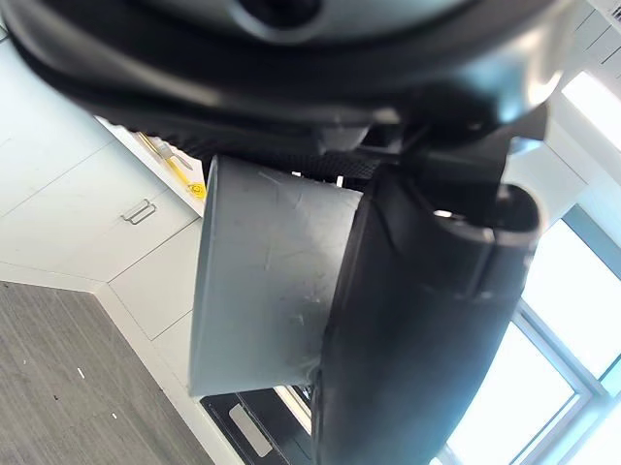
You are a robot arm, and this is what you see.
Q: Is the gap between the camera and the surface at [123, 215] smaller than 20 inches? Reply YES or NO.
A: NO
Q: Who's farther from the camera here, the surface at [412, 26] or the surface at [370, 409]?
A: the surface at [370, 409]
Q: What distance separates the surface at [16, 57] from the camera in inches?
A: 27 inches
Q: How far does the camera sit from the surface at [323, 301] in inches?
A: 3 inches
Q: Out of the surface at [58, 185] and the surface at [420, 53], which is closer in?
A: the surface at [420, 53]
